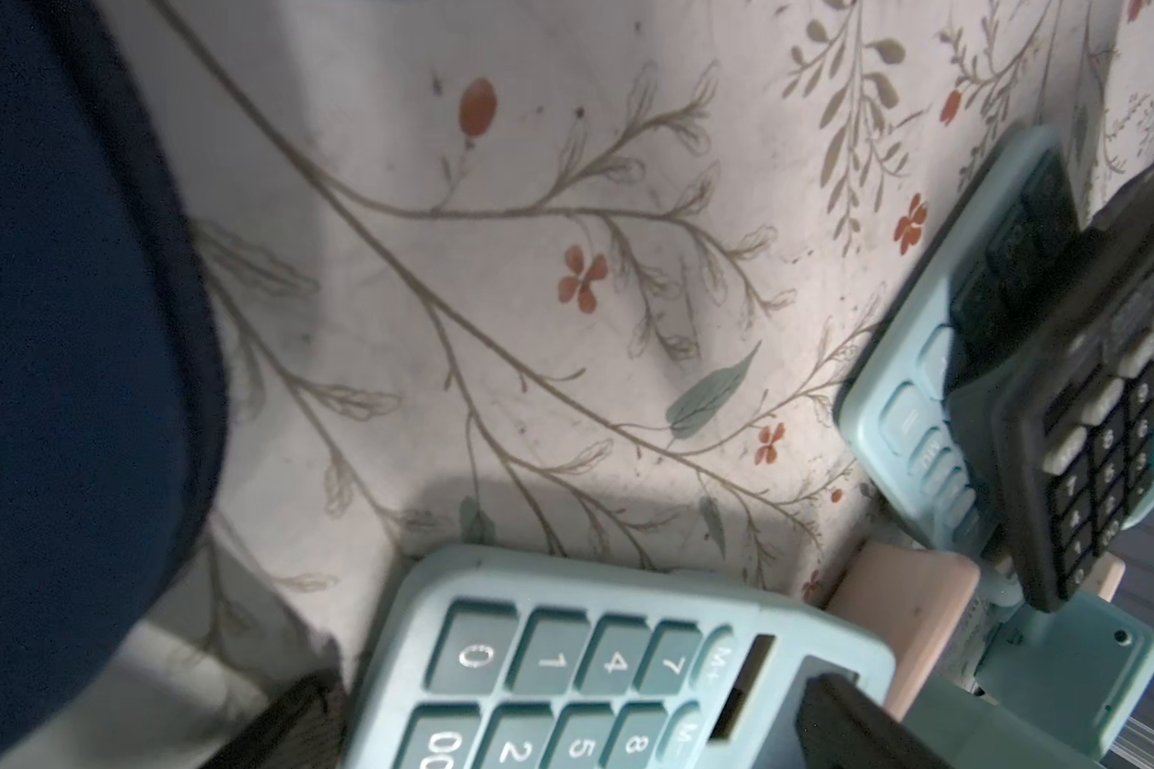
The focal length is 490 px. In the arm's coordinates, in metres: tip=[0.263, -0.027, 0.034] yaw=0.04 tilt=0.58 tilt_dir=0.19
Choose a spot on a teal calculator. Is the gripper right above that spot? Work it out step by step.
Teal calculator: at (575, 716)
Going straight down, the gripper lands at: (544, 673)
Error right in the picture ≈ 0.007 m
Error up in the picture ≈ -0.014 m
Picture right, in the arm's axes = (cos(yaw), sin(yaw)) = (cos(0.04), sin(0.04)) = (0.999, 0.040)
Picture up, in the arm's axes = (-sin(yaw), cos(yaw)) = (-0.040, 0.999)
Move = error right × picture right + error up × picture up = 0.007 × (0.999, 0.040) + (-0.014) × (-0.040, 0.999) = (0.008, -0.014) m
Target = tip + move = (0.263, -0.027) + (0.008, -0.014) = (0.271, -0.041) m
Length of the move = √(0.008² + (-0.014)²) = 0.016 m
Lined up (within 0.02 m)? 0.016 < 0.02, so yes
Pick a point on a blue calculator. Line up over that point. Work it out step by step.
Blue calculator: at (1018, 223)
Going straight down, the gripper lands at: (544, 673)
Error right in the picture ≈ 0.180 m
Error up in the picture ≈ 0.079 m
Picture right, in the arm's axes = (cos(yaw), sin(yaw)) = (cos(0.04), sin(0.04)) = (0.999, 0.040)
Picture up, in the arm's axes = (-sin(yaw), cos(yaw)) = (-0.040, 0.999)
Move = error right × picture right + error up × picture up = 0.180 × (0.999, 0.040) + 0.079 × (-0.040, 0.999) = (0.177, 0.086) m
Target = tip + move = (0.263, -0.027) + (0.177, 0.086) = (0.440, 0.059) m
Length of the move = √(0.177² + 0.086²) = 0.197 m
Lined up already (within 0.02 m)? 0.197 ≥ 0.02, so no
